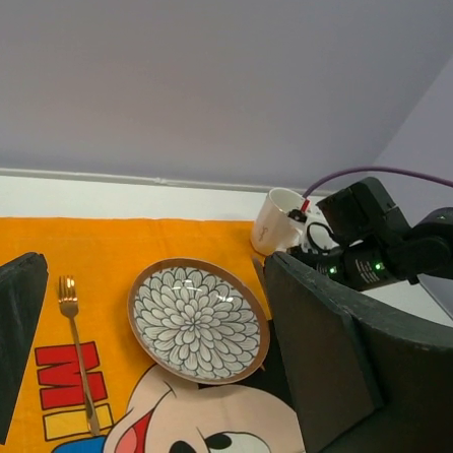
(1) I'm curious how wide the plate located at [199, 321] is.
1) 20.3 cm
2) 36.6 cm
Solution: 1
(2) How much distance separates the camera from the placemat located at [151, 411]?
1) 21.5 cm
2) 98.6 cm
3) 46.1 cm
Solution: 3
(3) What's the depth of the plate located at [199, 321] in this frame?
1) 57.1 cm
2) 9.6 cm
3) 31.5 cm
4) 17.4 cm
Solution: 1
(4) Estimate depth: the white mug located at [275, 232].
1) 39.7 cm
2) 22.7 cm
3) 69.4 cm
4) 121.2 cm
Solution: 3
